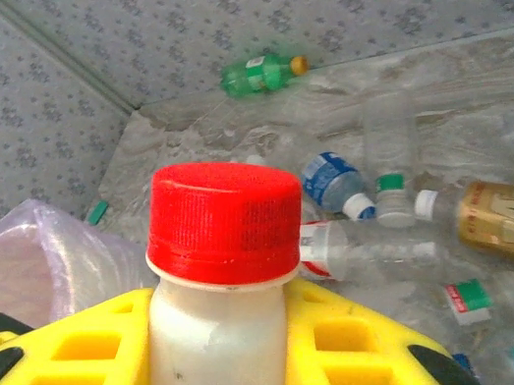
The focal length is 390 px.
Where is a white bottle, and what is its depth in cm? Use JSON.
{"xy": [222, 247], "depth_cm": 6.6}
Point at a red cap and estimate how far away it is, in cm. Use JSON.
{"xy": [224, 227], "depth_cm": 6.5}
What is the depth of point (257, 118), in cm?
67.3
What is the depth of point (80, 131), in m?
0.890
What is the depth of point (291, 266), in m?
0.072
